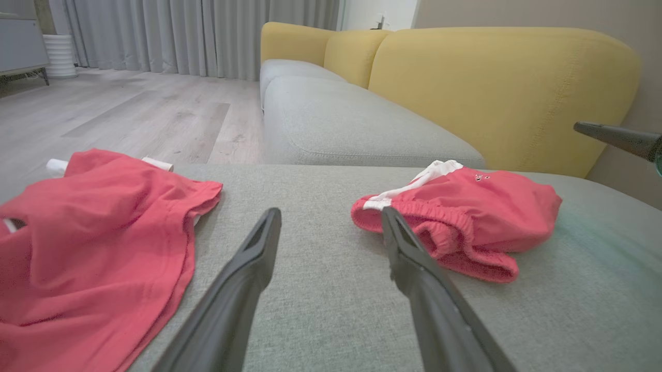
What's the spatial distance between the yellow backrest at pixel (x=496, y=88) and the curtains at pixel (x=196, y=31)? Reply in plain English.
Straight line: 336 centimetres.
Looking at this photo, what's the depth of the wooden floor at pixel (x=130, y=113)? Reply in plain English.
Roughly 157 centimetres.
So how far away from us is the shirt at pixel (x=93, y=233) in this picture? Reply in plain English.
It's about 16 centimetres away.
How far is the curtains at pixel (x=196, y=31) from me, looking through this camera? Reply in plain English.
284 centimetres, roughly.
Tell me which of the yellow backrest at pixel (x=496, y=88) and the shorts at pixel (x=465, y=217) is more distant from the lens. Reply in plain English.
The yellow backrest is further away.
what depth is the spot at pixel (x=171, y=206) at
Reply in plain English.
Roughly 19 centimetres from the viewpoint.
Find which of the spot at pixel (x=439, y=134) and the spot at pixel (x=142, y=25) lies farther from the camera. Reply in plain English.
My answer is the spot at pixel (x=142, y=25).
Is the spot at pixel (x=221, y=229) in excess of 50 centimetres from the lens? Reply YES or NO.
NO.
